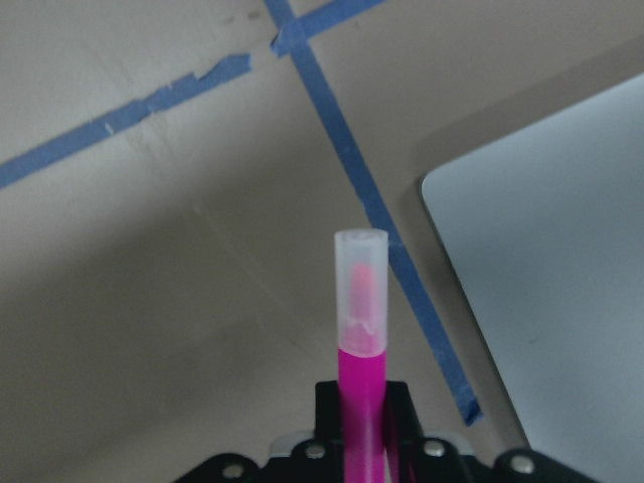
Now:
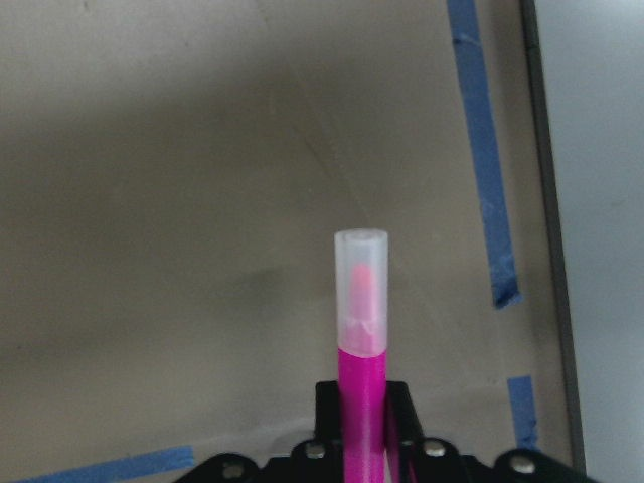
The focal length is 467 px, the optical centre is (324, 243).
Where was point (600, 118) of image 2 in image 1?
[507, 276]
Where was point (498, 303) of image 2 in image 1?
[467, 421]
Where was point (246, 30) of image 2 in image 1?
[229, 273]
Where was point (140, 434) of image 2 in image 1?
out of view
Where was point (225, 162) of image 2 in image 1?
[235, 366]
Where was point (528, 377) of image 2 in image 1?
hidden
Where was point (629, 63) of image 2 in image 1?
[518, 233]
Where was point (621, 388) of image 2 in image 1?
[582, 468]
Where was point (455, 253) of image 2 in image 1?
[424, 392]
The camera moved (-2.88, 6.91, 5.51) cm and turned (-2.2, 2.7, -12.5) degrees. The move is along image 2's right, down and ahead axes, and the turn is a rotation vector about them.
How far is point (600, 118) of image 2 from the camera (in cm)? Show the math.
Match in image 1: (507, 276)
Lens distortion: small
Without the rotation = (507, 276) rotated by (2.2, -2.7, 12.5) degrees = (472, 293)
Shift in y = 293 − 118 = 175 px
Pixels from centre = 293 − 243 = 50 px
Depth = (focal length × move down − pixels from centre × move ahead) ÷ shift = (467 × 6.91 − 50 × 5.51) ÷ 175 = (3226.97 − 275.5) ÷ 175 = 2951.47 ÷ 175 = 16.9 cm
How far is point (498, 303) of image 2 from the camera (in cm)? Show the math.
Match in image 1: (467, 421)
Lens distortion: small
Without the rotation = (467, 421) rotated by (2.2, -2.7, 12.5) degrees = (403, 423)
Shift in y = 423 − 303 = 120 px
Pixels from centre = 423 − 243 = 180 px
Depth = (focal length × move down − pixels from centre × move ahead) ÷ shift = (467 × 6.91 − 180 × 5.51) ÷ 120 = (3226.97 − 991.8) ÷ 120 = 2235.17 ÷ 120 = 18.6 cm
